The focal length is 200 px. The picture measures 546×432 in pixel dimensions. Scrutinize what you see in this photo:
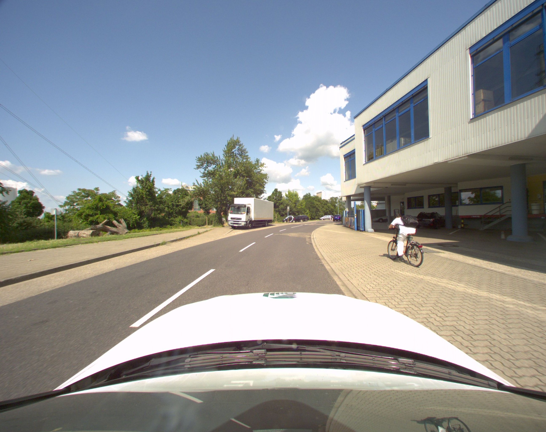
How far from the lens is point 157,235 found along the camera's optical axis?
14.7m

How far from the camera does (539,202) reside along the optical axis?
16.1 m

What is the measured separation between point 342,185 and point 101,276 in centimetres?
2603

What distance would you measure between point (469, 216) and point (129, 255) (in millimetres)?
25883

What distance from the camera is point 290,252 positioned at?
8.62 meters

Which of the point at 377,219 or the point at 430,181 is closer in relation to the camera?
the point at 430,181

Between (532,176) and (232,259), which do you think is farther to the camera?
(532,176)

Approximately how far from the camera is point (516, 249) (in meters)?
8.81

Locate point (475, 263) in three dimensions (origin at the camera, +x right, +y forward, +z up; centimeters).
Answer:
(588, 603, -142)

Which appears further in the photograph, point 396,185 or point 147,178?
point 147,178

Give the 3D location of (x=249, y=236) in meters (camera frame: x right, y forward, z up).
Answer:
(-2.13, 15.71, -1.63)

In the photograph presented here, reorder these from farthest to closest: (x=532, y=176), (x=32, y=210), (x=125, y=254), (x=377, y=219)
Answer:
(x=32, y=210) > (x=377, y=219) > (x=532, y=176) > (x=125, y=254)

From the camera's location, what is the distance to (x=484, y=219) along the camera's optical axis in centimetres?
1793

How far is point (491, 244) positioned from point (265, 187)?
24740 mm

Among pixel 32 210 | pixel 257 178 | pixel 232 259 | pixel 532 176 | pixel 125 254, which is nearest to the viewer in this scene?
pixel 232 259

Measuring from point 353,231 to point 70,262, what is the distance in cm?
1810

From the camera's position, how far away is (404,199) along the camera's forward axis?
28993mm

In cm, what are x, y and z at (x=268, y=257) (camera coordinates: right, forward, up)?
(-29, 762, -157)

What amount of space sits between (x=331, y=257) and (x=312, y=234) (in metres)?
9.98

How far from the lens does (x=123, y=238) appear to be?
12425mm

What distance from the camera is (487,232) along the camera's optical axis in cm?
1576

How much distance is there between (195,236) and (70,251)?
7.33 meters

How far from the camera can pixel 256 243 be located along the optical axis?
37.4 ft
